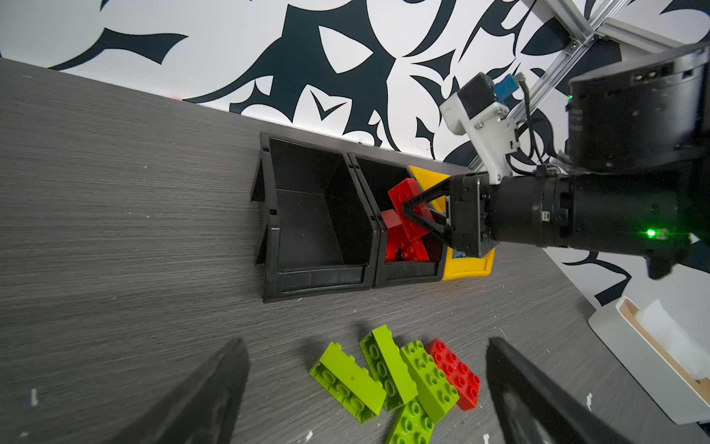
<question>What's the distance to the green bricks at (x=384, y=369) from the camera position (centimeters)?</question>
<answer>25.0cm.</answer>
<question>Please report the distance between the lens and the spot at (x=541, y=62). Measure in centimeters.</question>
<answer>69.5cm.</answer>
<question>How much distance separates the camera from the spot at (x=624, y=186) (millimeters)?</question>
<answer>172mm.</answer>
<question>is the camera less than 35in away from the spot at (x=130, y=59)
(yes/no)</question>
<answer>Yes.</answer>
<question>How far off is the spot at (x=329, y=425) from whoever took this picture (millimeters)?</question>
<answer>212mm.</answer>
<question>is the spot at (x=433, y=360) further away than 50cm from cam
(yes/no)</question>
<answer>No.</answer>
